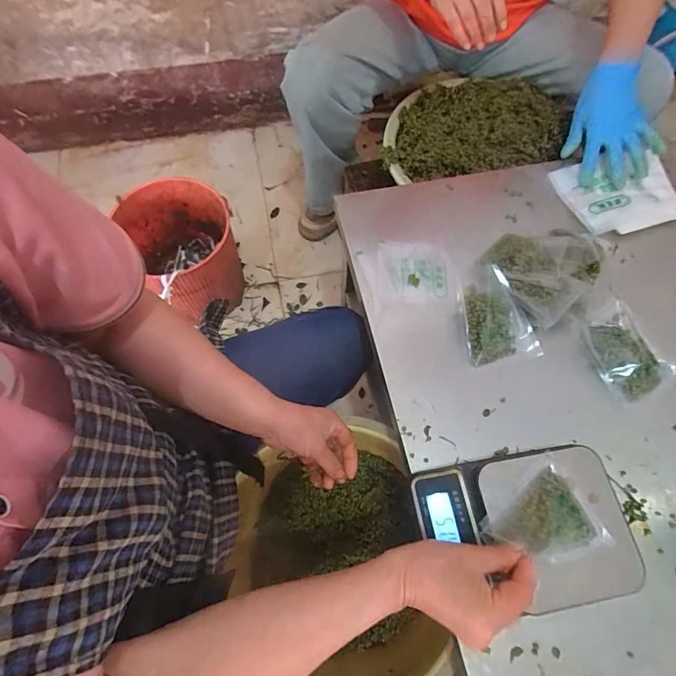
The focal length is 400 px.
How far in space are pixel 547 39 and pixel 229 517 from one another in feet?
3.460

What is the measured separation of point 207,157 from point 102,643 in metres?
1.402

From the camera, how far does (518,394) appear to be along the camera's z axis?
0.538 m

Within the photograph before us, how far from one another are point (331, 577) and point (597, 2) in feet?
5.998

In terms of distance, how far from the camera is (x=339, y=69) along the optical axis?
77.9 centimetres

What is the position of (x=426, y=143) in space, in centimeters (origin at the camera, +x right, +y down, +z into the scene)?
(17.1, -37.4, 78.8)

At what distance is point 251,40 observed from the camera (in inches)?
46.36

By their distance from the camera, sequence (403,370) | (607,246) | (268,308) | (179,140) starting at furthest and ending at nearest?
(179,140) → (268,308) → (607,246) → (403,370)

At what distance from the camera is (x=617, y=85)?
2.209 feet

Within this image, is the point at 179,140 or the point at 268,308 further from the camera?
the point at 179,140

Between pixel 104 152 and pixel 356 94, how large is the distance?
1007 millimetres

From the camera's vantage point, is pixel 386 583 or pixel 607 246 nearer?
pixel 386 583

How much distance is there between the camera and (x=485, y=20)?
636 mm

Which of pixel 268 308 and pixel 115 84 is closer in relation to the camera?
pixel 268 308

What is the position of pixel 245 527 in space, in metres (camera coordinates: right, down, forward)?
(-0.157, 0.322, 0.678)

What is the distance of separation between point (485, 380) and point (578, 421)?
0.127 m

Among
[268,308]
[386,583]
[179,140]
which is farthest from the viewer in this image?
[179,140]

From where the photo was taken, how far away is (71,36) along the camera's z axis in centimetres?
107.4

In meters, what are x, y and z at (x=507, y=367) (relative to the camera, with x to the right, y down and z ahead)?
(0.229, 0.041, 0.549)

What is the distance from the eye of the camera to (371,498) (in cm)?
64.0

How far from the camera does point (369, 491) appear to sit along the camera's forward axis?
64.1 centimetres

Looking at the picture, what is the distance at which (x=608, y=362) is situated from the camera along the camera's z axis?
539mm

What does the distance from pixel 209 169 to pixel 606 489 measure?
133.8 centimetres
